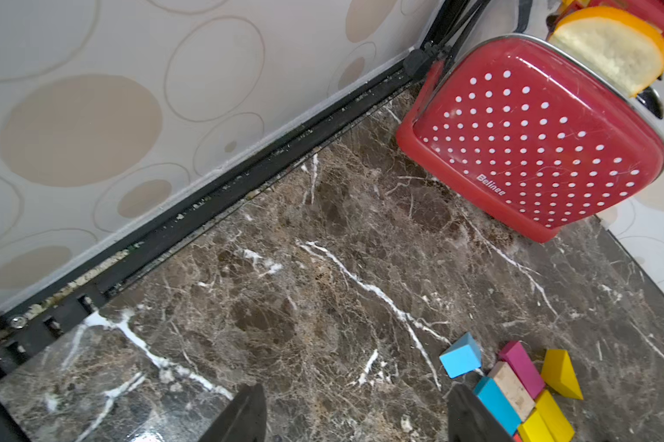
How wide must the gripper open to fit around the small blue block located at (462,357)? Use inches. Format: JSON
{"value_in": 1.8}
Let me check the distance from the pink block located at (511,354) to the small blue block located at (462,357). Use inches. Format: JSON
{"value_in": 3.1}
